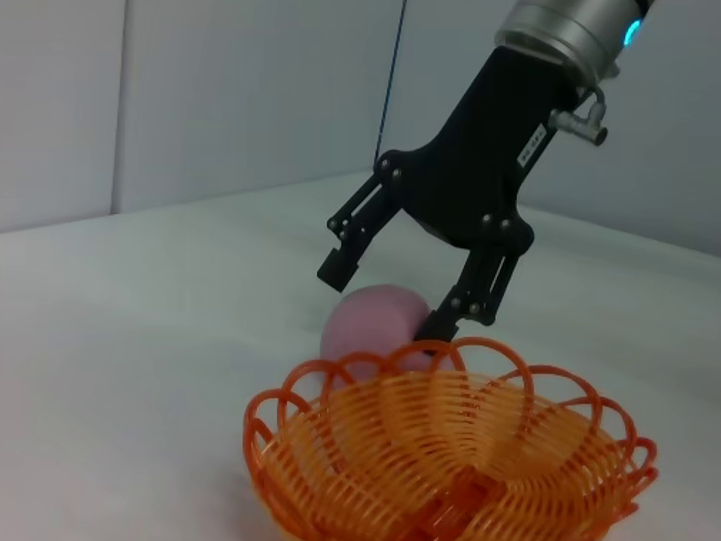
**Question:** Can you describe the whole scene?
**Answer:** An orange woven basket with a looped rim sits in the foreground on a white surface. Behind it is a rounded pink object, with a black two-fingered gripper on a silver arm reaching down toward it. Pale wall panels form the background.

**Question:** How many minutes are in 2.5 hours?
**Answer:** There are 150 minutes in 2.5 hours.

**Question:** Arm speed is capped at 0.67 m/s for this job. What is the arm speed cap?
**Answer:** 0.67 m/s

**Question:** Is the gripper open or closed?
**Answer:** It is open.

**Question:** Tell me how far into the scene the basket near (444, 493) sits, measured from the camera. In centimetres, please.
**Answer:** 32.8 centimetres.

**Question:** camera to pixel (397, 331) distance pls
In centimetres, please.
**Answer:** 37.6 centimetres.

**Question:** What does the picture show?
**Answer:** A black robot gripper is near a rounded pink object behind an orange woven basket on a white surface.

